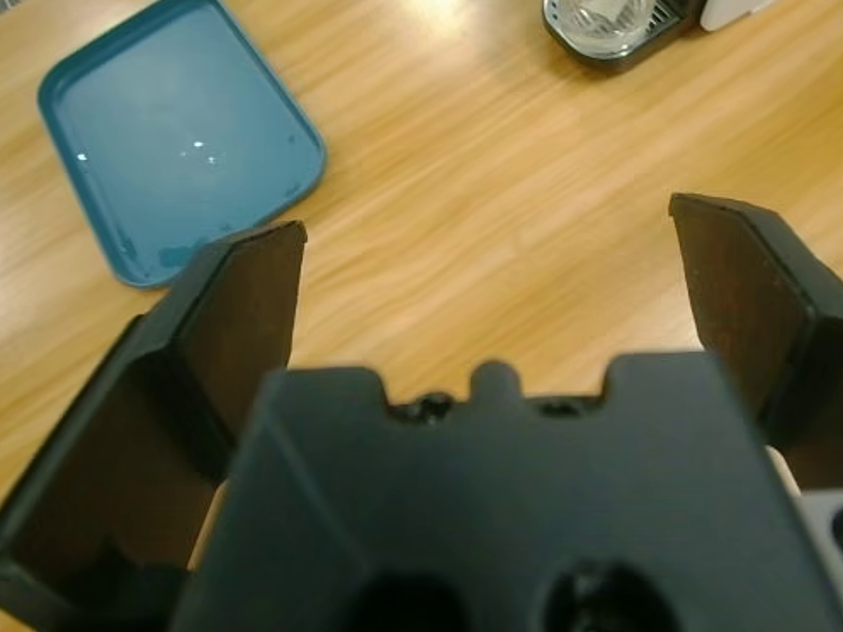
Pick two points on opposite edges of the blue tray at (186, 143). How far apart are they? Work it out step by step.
Physical size ≈ 17.1 cm
Edges: (77, 194), (272, 72)
Apparent size = √((272 − 77)² + (194 − 72)²) = 230 px
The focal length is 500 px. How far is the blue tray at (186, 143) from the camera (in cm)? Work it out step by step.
Depth = focal length × physical size ÷ apparent size = 500 × 17.1 ÷ 230 = 37.2 cm
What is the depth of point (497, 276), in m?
0.33
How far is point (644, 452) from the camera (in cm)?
4.9
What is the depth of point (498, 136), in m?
0.37
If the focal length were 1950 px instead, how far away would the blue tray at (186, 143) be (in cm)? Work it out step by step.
Depth = focal length × physical size ÷ apparent size = 1950 × 17.1 ÷ 230 = 145.0 cm
